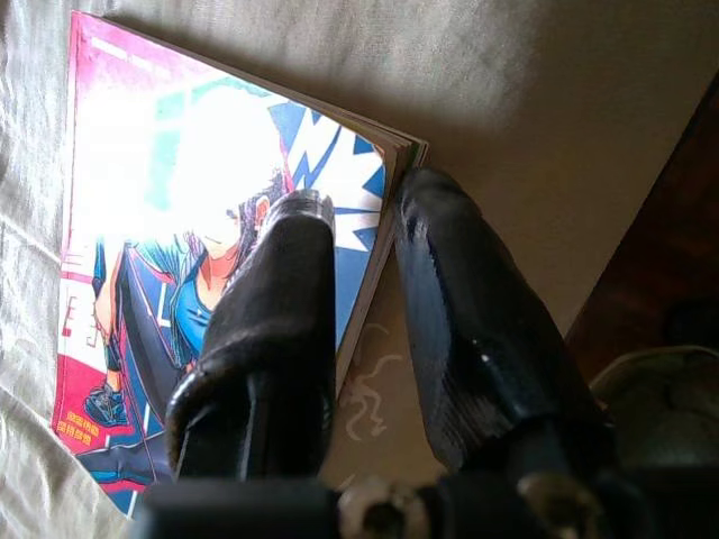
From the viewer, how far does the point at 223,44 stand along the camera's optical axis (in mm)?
136

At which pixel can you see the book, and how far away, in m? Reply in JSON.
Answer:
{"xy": [169, 281], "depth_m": 0.166}

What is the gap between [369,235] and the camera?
0.12 meters

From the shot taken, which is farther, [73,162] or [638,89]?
[73,162]

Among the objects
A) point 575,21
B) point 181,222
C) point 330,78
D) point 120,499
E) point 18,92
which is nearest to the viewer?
point 575,21

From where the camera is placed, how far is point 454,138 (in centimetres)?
11.4

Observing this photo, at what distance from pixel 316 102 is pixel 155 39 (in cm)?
7.2

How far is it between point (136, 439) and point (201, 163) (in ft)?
0.45

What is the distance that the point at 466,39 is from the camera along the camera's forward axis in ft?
0.35

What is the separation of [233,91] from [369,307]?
0.253 ft

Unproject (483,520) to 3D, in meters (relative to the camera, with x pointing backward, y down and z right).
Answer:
(-0.054, 0.031, 0.016)

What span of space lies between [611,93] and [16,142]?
0.22 m

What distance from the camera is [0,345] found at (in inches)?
9.11

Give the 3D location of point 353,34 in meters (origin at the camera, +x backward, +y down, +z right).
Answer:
(-0.118, -0.061, -0.001)

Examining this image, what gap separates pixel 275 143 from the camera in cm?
12.8

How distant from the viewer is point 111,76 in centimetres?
16.1

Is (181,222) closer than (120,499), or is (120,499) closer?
(181,222)

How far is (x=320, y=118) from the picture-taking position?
0.402ft
